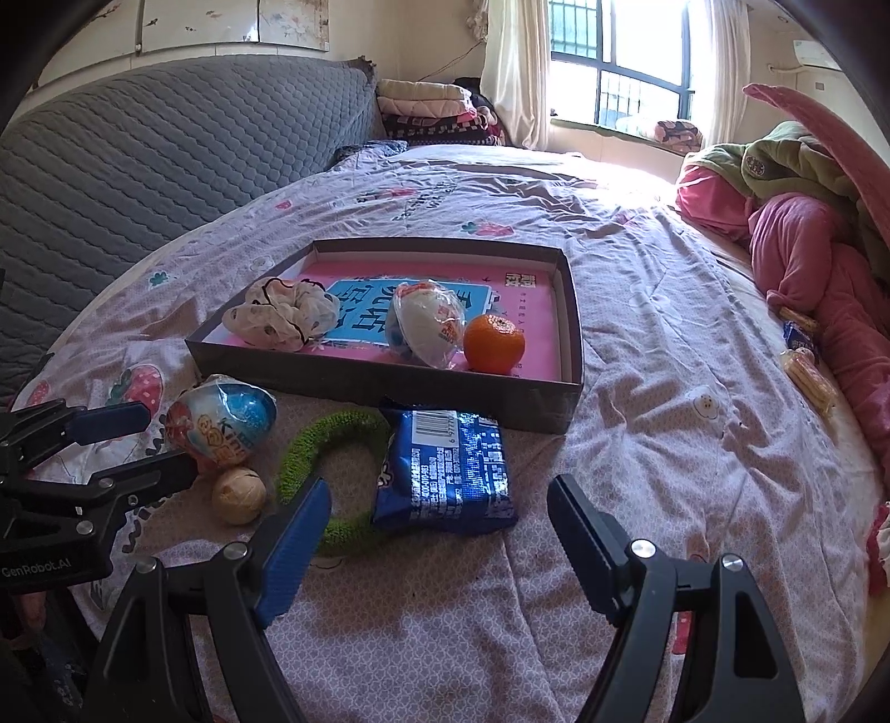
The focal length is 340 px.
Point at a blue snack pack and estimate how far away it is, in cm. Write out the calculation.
Pixel: (448, 470)
Edge pixels: (383, 469), (508, 474)
Size in the image = √((508 - 383)² + (474 - 469)²) = 125 px
True size ≈ 5.5 cm
Depth = focal length × true size / size in the image = 340 × 5.5 / 125 = 15.0 cm
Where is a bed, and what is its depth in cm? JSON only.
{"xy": [667, 389], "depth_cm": 21.4}
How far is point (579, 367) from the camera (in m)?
0.182
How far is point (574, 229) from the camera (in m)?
0.459
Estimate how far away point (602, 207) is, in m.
0.554
